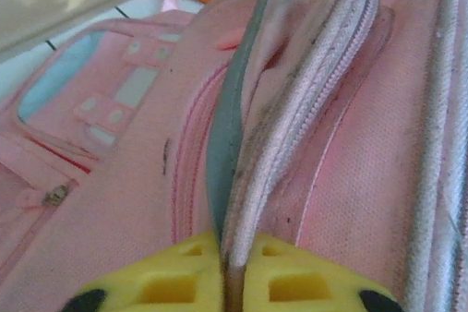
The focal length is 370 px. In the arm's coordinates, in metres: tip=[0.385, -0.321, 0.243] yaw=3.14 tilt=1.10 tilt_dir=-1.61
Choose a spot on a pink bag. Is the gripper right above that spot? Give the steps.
Pink bag: pixel (330, 136)
Where the gripper would land: (226, 252)
Error right in the image ≈ 0.025 m
Error up in the image ≈ 0.023 m
Image right, in the arm's axes = (cos(yaw), sin(yaw)) = (cos(3.14), sin(3.14)) = (-1.000, 0.002)
Image up, in the arm's axes = (-sin(yaw), cos(yaw)) = (-0.002, -1.000)
Move = error right * image right + error up * image up = 0.025 * (-1.000, 0.002) + 0.023 * (-0.002, -1.000) = (-0.025, -0.023) m
Target = tip + move = (0.385, -0.321) + (-0.025, -0.023) = (0.360, -0.344) m
Distance to move = sqrt((-0.025)^2 + (-0.023)^2) = 0.034 m
Lined up (within 0.02 m)? 0.034 >= 0.02, so no
